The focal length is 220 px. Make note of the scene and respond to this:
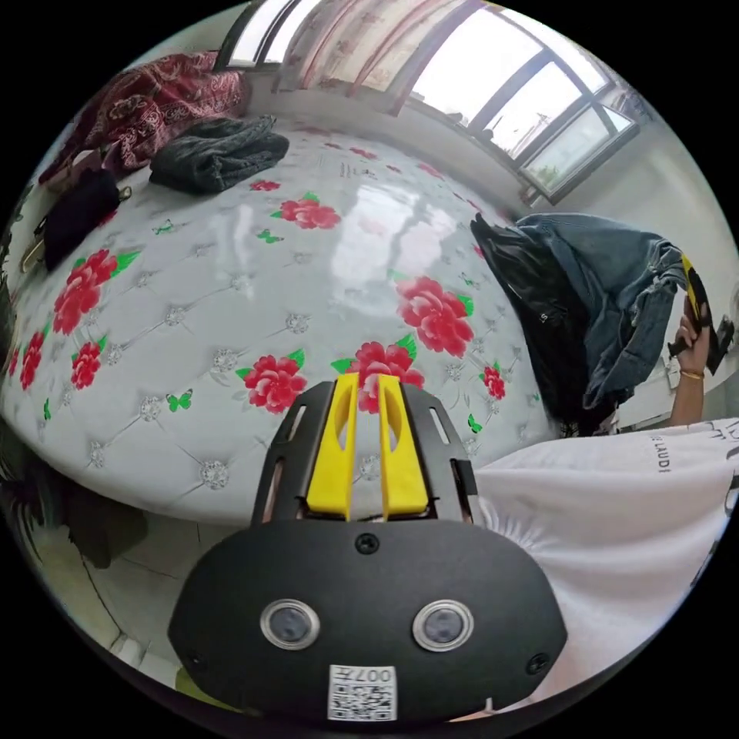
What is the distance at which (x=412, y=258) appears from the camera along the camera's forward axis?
1.882 ft

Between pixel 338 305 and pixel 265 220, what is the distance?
328mm

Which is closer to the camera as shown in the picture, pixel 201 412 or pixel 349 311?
pixel 201 412

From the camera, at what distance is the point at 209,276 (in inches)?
13.56

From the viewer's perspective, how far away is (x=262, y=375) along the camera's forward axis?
334 mm

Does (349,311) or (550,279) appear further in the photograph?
(550,279)

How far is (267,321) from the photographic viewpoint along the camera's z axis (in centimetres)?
36.6

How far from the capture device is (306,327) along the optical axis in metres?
0.391

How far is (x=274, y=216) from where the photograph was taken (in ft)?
1.469

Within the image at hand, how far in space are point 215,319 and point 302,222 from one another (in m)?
0.348

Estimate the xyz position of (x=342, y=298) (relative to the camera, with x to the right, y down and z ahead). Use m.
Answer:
(-0.066, -0.165, 0.442)

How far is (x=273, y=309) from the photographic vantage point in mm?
378

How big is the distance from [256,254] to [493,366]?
0.672 m

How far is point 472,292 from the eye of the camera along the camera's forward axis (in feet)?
2.090

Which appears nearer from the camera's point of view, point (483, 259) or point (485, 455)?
point (485, 455)

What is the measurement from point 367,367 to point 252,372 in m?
0.209

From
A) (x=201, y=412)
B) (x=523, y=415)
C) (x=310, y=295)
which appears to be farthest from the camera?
(x=523, y=415)

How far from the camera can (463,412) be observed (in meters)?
0.470

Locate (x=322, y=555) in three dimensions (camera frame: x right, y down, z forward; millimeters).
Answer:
(-13, 47, 44)

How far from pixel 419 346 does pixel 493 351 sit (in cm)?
27.7

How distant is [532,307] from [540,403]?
0.354 metres

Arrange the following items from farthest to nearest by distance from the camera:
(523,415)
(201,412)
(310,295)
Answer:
(523,415) > (310,295) > (201,412)

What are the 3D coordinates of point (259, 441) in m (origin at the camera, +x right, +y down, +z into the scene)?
(-0.175, 0.101, 0.299)
